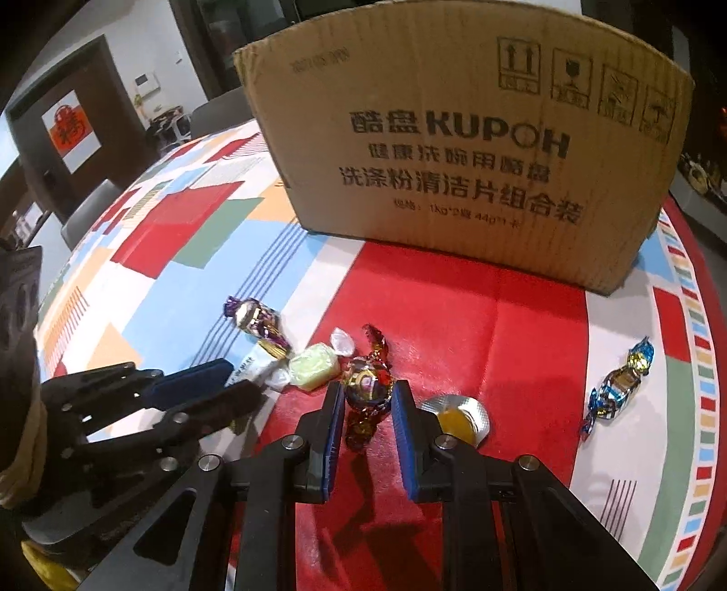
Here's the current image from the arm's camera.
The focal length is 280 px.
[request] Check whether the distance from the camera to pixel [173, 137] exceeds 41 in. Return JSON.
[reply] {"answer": true}
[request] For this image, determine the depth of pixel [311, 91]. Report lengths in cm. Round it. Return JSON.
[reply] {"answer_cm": 11}
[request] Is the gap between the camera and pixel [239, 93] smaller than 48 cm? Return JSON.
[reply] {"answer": false}
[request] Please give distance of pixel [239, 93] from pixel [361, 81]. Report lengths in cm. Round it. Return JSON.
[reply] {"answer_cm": 86}
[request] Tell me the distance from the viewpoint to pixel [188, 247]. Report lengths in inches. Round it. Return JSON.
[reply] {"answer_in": 10}
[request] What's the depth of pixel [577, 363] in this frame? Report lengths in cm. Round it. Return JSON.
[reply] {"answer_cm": 12}
